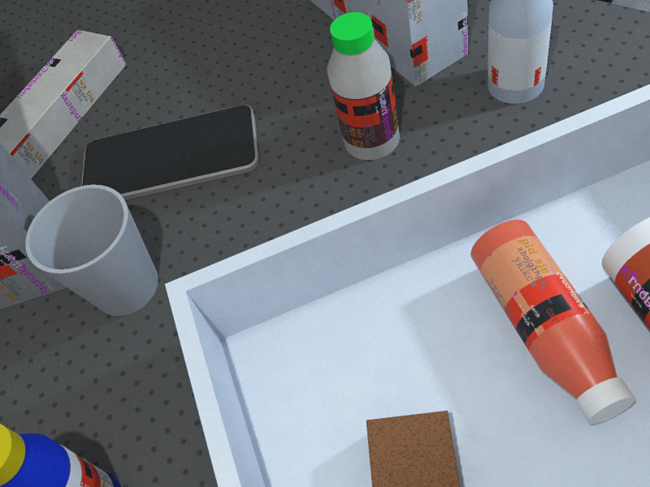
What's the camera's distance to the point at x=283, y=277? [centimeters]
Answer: 46.0 centimeters from the camera.
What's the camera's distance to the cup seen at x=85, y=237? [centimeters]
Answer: 51.9 centimeters from the camera.
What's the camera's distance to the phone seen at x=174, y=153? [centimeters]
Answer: 59.9 centimeters from the camera.
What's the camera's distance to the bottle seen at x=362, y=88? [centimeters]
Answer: 49.9 centimeters from the camera.
